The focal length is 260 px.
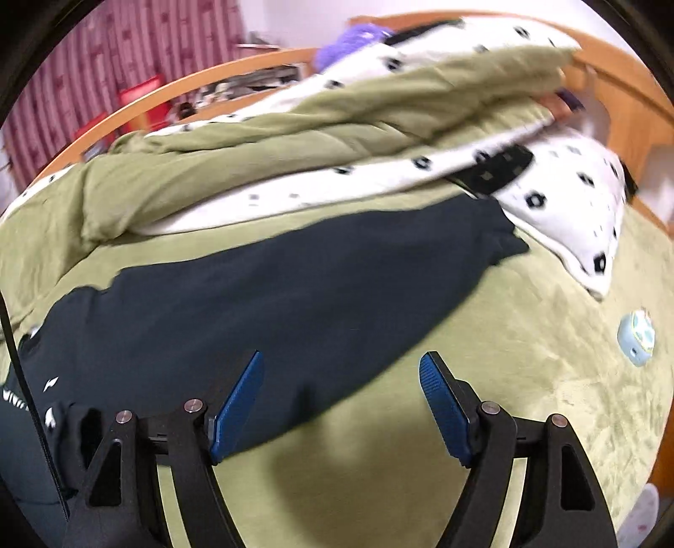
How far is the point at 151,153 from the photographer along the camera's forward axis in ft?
1.104

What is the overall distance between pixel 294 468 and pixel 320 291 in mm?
134

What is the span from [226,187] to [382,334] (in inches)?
10.88

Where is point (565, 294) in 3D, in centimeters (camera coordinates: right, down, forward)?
(22.7, 0.7, 19.3)

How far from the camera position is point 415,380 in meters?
0.166

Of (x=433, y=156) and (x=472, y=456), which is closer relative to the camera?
(x=472, y=456)

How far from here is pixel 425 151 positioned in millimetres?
327

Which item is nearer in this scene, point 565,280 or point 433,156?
point 565,280

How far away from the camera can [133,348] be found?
7.30 inches

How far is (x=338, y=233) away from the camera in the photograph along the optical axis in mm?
253

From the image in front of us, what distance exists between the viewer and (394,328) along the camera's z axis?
0.604ft

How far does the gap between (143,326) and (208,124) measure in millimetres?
360

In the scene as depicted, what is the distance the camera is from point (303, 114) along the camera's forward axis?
1.008ft

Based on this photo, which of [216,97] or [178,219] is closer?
[178,219]

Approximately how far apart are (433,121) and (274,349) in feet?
1.184

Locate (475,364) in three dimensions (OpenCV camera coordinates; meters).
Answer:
(0.098, 0.057, 0.167)

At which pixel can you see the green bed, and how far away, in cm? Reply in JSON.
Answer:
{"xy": [527, 380], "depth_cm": 15.1}

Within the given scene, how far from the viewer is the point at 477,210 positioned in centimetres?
25.4
